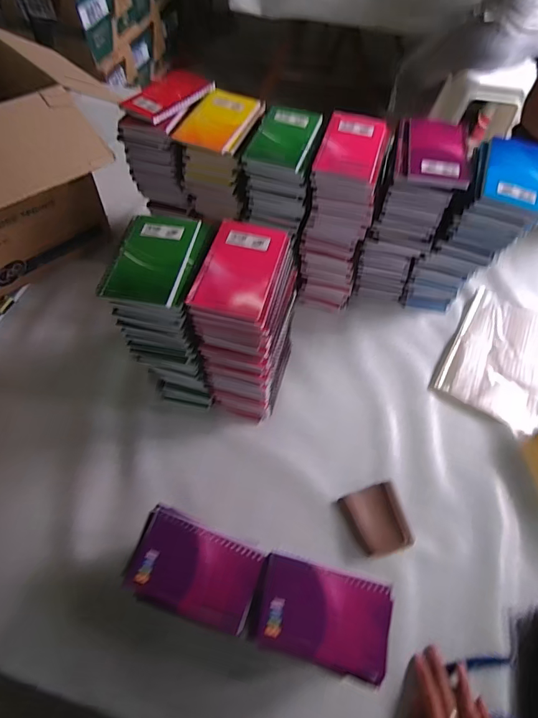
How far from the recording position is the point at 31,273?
30.14 inches

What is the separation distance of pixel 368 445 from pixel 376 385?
113 millimetres

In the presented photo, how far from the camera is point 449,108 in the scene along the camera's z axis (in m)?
1.865

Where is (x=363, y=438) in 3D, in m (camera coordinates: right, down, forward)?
(0.158, 0.132, 0.642)

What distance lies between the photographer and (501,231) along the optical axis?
22.47 inches

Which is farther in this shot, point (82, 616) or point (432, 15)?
point (432, 15)

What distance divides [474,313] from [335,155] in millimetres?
429

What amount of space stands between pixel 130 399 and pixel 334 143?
521 mm

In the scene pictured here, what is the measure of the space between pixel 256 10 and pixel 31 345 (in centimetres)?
245.8

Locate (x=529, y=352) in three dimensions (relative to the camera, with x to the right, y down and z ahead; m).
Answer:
(0.491, -0.012, 0.728)

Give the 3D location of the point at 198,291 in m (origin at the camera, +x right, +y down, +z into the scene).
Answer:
(-0.077, -0.075, 0.427)

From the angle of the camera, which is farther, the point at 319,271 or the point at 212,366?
the point at 319,271

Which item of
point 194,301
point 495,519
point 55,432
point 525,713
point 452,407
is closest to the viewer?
point 194,301

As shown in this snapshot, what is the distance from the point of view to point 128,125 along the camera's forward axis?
59.0 centimetres

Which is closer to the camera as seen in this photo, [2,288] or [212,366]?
[212,366]

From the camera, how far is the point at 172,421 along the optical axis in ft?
2.166

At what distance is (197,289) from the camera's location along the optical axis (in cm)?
42.8

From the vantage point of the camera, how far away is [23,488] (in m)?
0.842

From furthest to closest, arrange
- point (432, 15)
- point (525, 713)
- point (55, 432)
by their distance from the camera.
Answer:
point (432, 15)
point (55, 432)
point (525, 713)

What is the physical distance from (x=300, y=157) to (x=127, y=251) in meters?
0.279

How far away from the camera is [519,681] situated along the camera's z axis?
0.497 meters

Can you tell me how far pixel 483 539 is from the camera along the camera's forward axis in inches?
22.94

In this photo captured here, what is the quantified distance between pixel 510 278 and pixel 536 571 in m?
0.558
